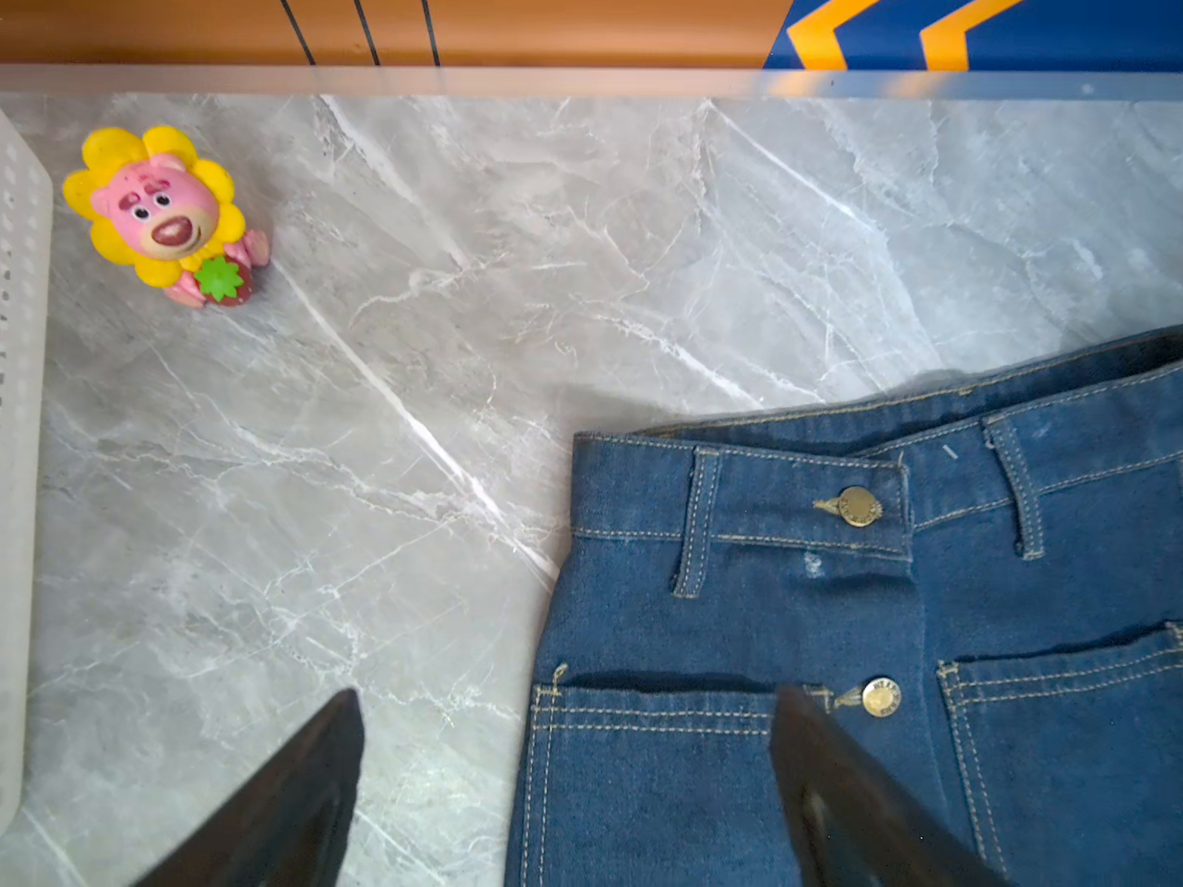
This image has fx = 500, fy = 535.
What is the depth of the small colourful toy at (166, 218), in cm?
20.2
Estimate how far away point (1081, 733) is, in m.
0.222
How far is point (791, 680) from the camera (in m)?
0.221
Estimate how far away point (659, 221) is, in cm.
26.6
